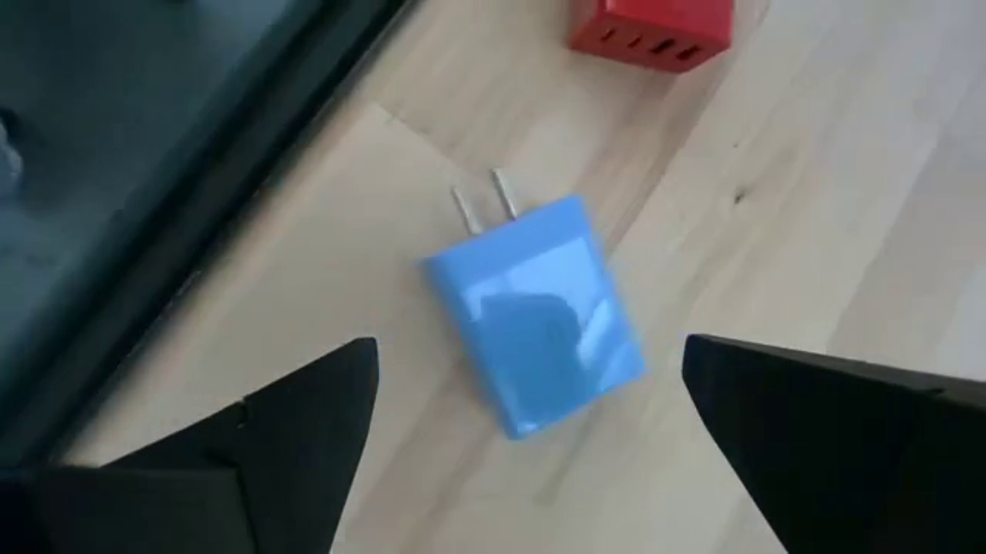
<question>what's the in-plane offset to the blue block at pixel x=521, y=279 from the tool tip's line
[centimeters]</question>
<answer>0.2 cm left, 0.6 cm up</answer>
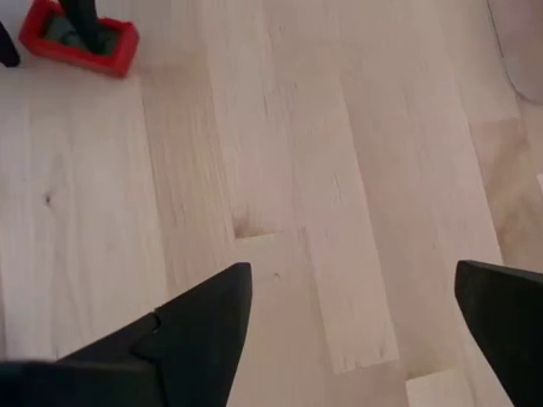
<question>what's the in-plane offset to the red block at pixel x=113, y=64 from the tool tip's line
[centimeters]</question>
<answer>14.9 cm left, 5.9 cm up</answer>
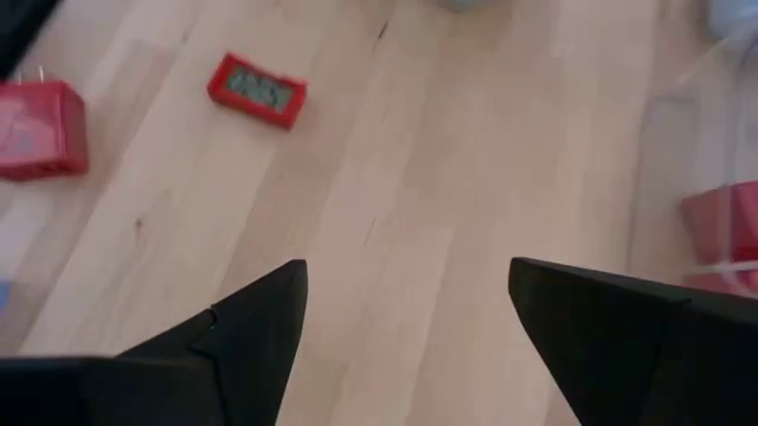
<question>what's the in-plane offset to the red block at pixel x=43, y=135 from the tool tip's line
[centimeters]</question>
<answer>21.4 cm left, 1.8 cm up</answer>
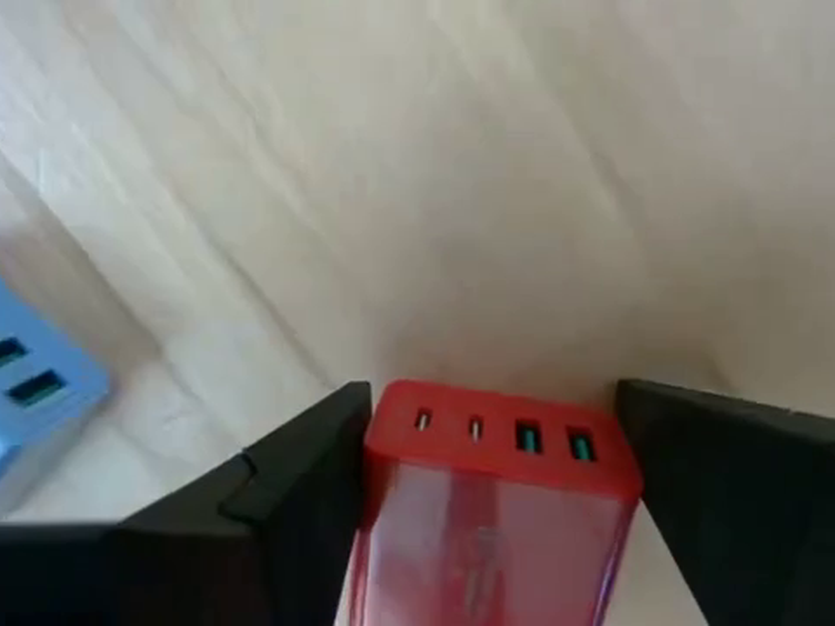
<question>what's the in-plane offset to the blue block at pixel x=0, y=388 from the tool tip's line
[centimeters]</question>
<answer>9.2 cm left, 0.7 cm up</answer>
